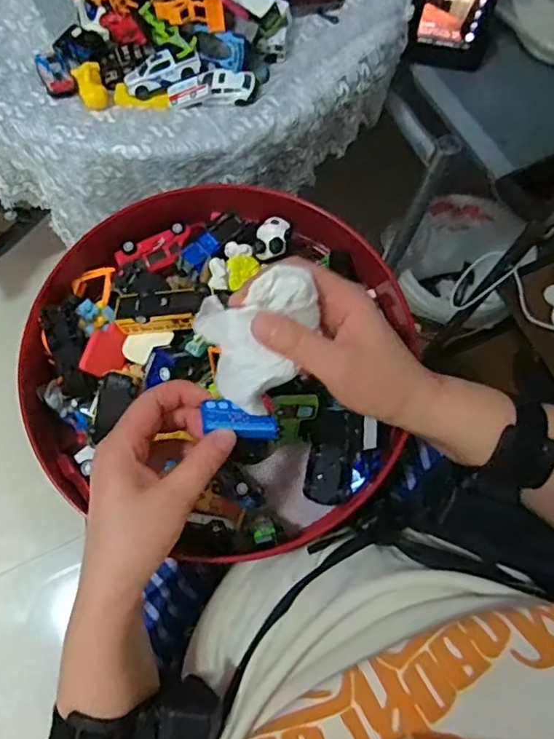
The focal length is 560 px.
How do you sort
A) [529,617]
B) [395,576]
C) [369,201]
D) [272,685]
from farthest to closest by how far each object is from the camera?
1. [369,201]
2. [395,576]
3. [272,685]
4. [529,617]

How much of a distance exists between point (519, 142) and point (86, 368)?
73.7 centimetres

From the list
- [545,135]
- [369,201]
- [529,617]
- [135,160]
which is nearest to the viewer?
[529,617]

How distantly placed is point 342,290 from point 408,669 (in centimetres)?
20.7

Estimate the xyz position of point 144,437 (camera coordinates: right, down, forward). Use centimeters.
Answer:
(-8.3, 4.3, 34.1)

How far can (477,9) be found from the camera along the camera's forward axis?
701mm

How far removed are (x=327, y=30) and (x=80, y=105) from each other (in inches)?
11.43

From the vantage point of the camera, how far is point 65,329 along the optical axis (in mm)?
448

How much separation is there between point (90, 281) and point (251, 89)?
10.36 inches

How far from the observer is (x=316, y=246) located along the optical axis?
0.523 meters

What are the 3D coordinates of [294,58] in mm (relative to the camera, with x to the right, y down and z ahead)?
(17, -344, 619)

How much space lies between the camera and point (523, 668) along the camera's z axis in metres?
0.277

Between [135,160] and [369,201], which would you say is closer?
[135,160]

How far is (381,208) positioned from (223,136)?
722 millimetres

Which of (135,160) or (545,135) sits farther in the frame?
(545,135)

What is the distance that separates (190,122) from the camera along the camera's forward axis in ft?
1.884

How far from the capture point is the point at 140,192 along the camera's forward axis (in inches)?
24.19

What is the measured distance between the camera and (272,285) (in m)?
0.324

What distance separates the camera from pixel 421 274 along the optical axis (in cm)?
124.7

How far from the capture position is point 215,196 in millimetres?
527

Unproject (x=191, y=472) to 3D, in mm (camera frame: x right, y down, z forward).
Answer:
(-53, 63, 336)

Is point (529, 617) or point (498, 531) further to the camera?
point (498, 531)

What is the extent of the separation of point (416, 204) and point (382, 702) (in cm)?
67.5
